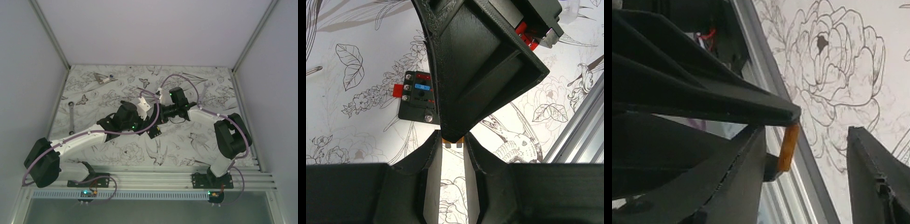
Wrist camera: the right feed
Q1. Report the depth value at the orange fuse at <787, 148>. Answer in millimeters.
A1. 157 millimeters.

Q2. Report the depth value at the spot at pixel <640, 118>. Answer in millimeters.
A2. 167 millimeters.

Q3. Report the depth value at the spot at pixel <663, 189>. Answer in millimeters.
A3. 90 millimeters.

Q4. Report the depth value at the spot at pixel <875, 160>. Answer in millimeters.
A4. 105 millimeters.

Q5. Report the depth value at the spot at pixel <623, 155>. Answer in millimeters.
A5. 140 millimeters.

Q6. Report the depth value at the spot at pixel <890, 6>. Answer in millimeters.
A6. 259 millimeters.

